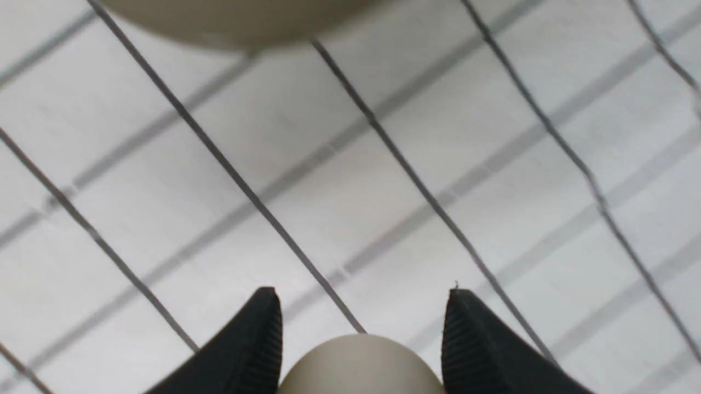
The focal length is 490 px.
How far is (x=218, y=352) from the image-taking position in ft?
0.282

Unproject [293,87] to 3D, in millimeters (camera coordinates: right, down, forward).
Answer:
(-34, -68, 290)

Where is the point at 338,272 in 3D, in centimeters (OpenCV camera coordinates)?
(-0.8, 4.3, 30.8)

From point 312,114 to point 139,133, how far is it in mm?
99

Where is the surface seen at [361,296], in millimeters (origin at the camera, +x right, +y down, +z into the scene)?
(6, 59, 311)

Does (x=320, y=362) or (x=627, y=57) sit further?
(x=627, y=57)

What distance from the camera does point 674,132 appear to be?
1.048 feet

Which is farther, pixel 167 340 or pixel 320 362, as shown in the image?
pixel 167 340

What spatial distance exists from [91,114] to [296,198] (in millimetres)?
124

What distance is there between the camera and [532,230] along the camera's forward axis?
319mm

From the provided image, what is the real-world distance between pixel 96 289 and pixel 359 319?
0.157m

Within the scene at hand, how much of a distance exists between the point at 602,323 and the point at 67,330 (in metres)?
0.336

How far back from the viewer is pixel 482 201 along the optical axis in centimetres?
31.3

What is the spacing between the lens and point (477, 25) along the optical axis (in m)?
0.299

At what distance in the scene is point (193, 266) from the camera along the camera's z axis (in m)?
0.295

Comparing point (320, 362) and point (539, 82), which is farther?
point (539, 82)

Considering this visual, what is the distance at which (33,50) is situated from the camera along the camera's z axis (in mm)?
270

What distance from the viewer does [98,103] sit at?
0.279m

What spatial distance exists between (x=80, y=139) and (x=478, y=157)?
0.770ft

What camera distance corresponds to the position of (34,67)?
0.889 ft

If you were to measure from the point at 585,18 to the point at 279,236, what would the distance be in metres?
0.230
